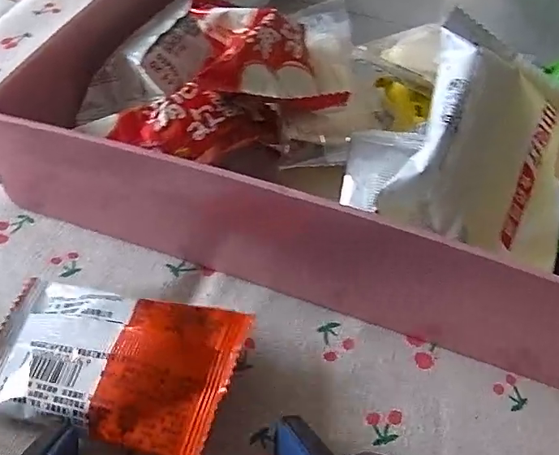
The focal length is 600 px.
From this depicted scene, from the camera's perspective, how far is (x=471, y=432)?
165mm

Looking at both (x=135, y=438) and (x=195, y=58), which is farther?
(x=195, y=58)

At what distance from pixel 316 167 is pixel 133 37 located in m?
0.096

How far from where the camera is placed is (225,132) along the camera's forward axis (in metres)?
0.207

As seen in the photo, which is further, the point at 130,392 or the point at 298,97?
the point at 298,97

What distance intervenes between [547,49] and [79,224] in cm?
24.6

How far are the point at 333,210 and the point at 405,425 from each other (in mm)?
65

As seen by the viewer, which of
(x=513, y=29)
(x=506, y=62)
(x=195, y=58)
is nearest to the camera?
(x=506, y=62)

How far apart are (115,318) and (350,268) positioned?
0.068 meters

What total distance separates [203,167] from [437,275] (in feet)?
0.232

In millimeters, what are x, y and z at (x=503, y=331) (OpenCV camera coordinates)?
(66, 29, 168)

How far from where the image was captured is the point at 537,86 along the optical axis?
0.616 feet

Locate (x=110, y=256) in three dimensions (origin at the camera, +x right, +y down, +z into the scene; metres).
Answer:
(-0.057, 0.009, 0.199)

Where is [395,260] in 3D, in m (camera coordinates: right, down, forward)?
(0.032, 0.009, 0.165)

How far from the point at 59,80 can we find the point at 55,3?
14.7 cm

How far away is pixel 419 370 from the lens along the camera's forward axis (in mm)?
178

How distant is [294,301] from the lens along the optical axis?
0.193 metres

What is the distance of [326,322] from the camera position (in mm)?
189

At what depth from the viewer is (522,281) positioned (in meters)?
0.151

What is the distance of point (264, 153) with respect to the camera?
0.740 ft

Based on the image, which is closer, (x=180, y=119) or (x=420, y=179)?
(x=420, y=179)

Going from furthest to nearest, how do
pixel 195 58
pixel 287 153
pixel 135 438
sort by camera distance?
pixel 195 58 > pixel 287 153 > pixel 135 438

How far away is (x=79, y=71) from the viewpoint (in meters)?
0.230
